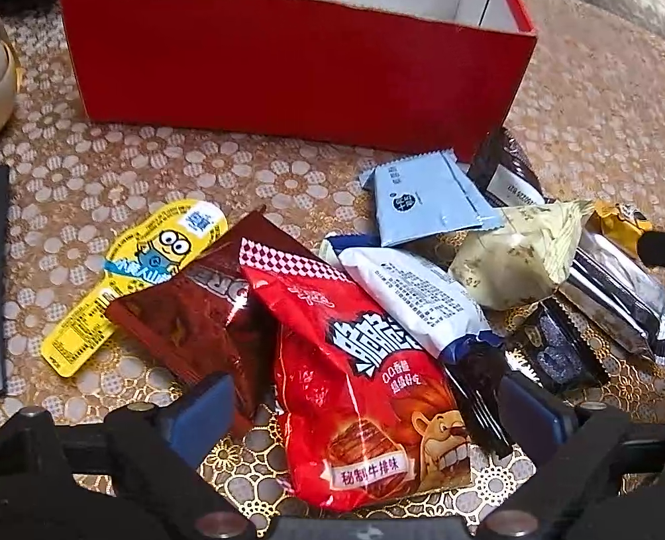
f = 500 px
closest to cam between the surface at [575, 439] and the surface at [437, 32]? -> The surface at [575, 439].
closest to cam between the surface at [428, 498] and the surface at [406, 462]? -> The surface at [406, 462].
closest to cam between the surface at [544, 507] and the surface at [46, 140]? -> The surface at [544, 507].
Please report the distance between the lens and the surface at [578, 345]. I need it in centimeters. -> 22.4 cm.
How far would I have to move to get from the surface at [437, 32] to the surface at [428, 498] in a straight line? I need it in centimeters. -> 22.6 cm.
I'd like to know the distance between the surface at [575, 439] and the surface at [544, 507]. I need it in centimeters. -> 2.4 cm.
